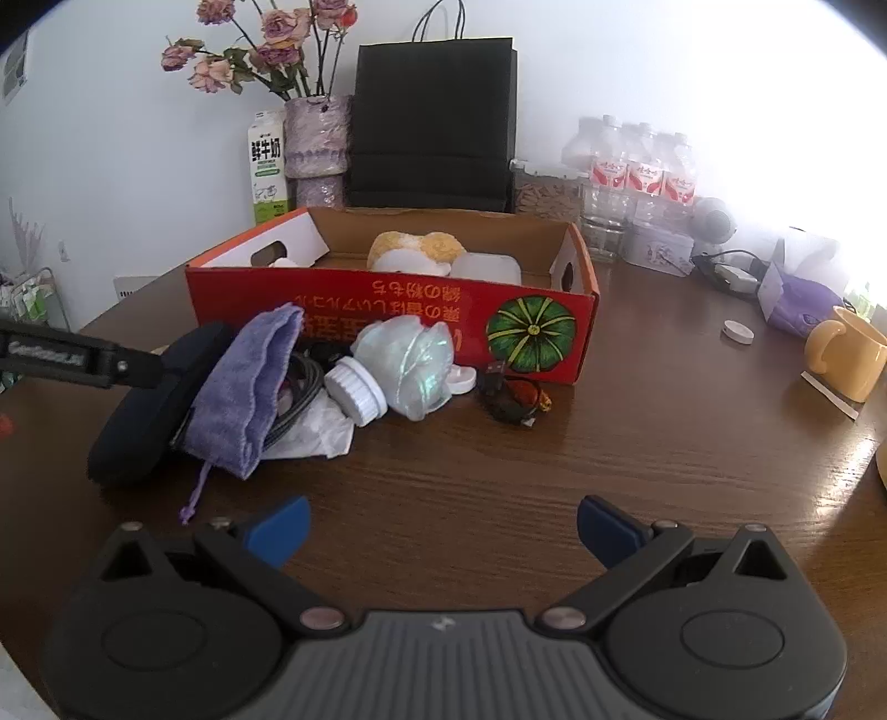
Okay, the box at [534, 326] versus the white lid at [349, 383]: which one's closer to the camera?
white lid
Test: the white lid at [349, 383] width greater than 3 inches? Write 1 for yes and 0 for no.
0
